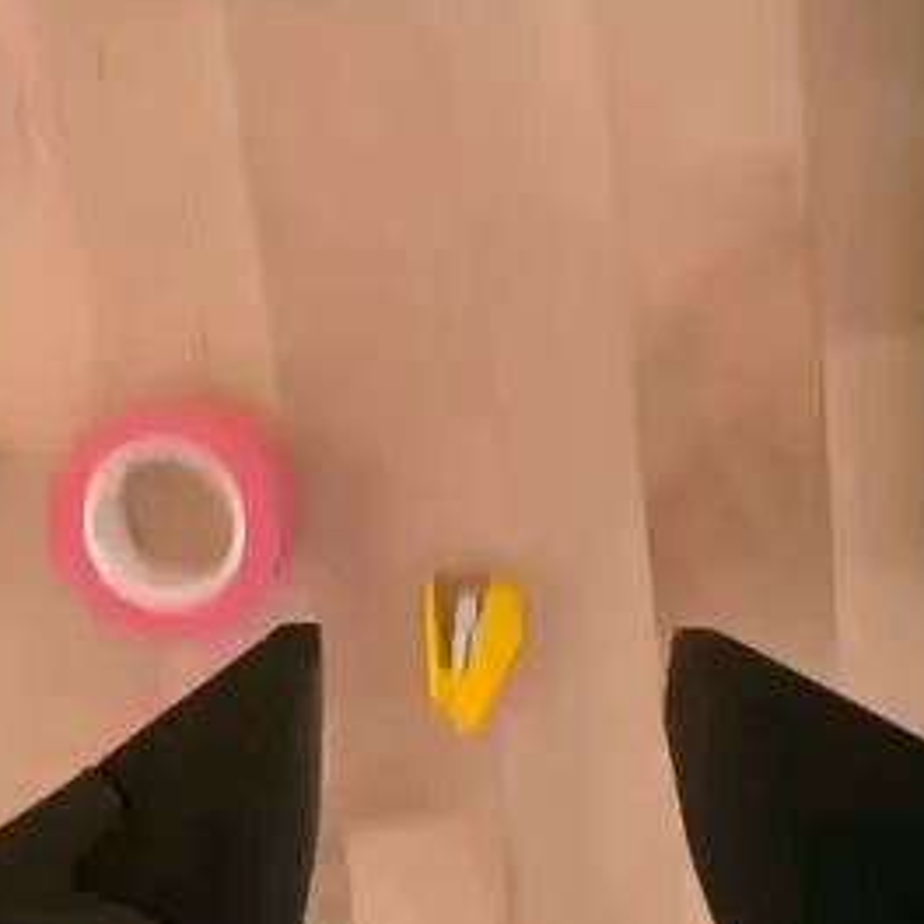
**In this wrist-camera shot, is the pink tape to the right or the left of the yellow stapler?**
left

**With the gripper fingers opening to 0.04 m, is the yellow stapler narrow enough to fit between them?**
yep

